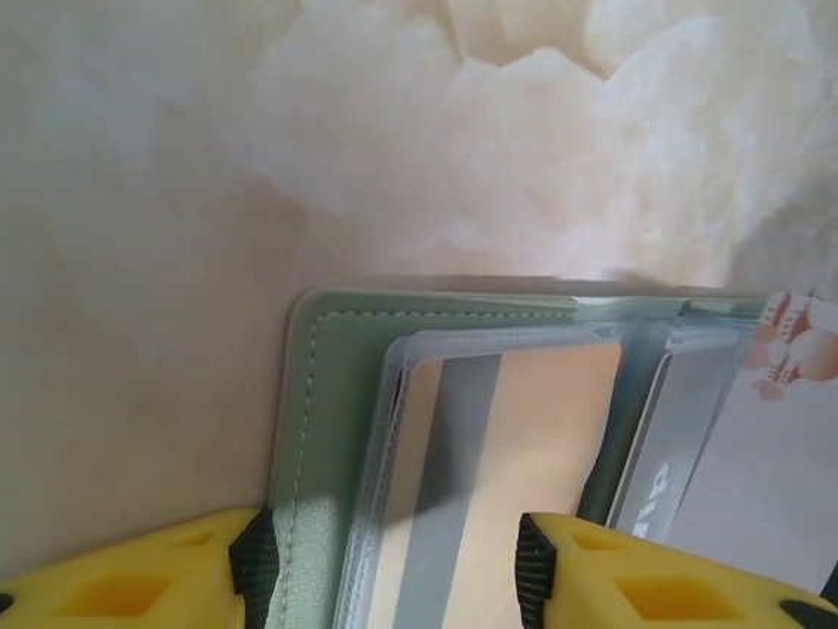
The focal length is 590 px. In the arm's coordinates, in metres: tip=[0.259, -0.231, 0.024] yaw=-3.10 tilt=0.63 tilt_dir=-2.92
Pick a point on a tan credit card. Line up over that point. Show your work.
Tan credit card: pixel (549, 424)
Where the gripper would land: (390, 534)
Error right in the image ≈ 0.035 m
Error up in the image ≈ 0.010 m
Image right, in the arm's axes = (cos(yaw), sin(yaw)) = (cos(-3.10), sin(-3.10)) = (-0.999, -0.042)
Image up, in the arm's axes = (-sin(yaw), cos(yaw)) = (0.042, -0.999)
Move = error right × image right + error up × image up = 0.035 × (-0.999, -0.042) + 0.010 × (0.042, -0.999) = (-0.035, -0.011) m
Target = tip + move = (0.259, -0.231) + (-0.035, -0.011) = (0.224, -0.242) m
Length of the move = √((-0.035)² + (-0.011)²) = 0.037 m
Lined up before moving (within 0.02 m)? 0.037 ≥ 0.02, so no
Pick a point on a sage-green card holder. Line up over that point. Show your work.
Sage-green card holder: pixel (314, 409)
Where the gripper would land: (390, 534)
Error right in the image ≈ -0.009 m
Error up in the image ≈ 0.022 m
Image right, in the arm's axes = (cos(yaw), sin(yaw)) = (cos(-3.10), sin(-3.10)) = (-0.999, -0.042)
Image up, in the arm's axes = (-sin(yaw), cos(yaw)) = (0.042, -0.999)
Move = error right × image right + error up × image up = -0.009 × (-0.999, -0.042) + 0.022 × (0.042, -0.999) = (0.010, -0.022) m
Target = tip + move = (0.259, -0.231) + (0.010, -0.022) = (0.269, -0.253) m
Length of the move = √(0.010² + (-0.022)²) = 0.024 m
Lined up before moving (within 0.02 m)? 0.024 ≥ 0.02, so no
